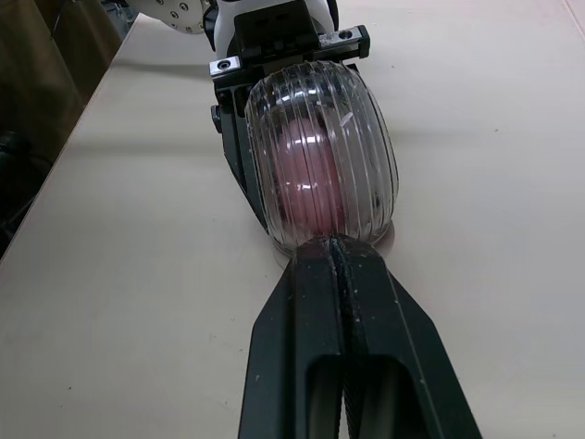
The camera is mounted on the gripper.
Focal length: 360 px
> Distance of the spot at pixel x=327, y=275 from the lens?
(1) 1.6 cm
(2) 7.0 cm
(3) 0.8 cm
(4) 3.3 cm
(2) 7.0 cm
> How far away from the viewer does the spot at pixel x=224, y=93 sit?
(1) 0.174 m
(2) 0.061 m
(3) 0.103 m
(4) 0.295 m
(1) 0.174 m
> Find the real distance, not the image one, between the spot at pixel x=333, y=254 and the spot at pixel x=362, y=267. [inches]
0.4 in
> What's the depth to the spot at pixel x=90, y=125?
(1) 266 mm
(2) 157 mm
(1) 266 mm
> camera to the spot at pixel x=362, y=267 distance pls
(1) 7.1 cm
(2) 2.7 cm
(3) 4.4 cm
(1) 7.1 cm
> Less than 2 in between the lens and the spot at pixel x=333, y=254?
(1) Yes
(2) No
(2) No
